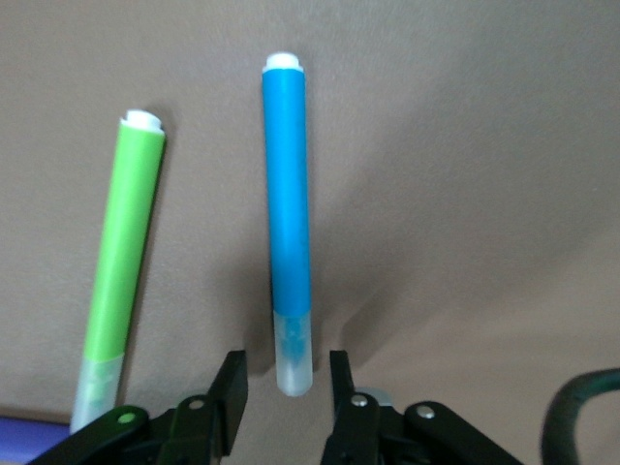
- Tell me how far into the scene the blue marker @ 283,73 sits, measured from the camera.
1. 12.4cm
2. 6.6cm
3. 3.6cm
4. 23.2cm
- 1
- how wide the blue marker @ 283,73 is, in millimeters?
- 14mm.
